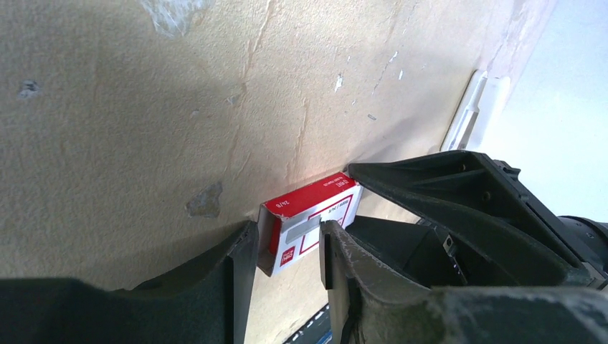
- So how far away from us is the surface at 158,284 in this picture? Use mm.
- That's 73 mm.
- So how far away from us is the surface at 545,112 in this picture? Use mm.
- That's 641 mm.
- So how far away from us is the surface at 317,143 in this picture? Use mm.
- That's 163 mm.
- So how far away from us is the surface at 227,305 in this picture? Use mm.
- That's 86 mm.
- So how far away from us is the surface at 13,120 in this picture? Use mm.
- That's 66 mm.
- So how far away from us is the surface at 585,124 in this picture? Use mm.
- That's 604 mm.
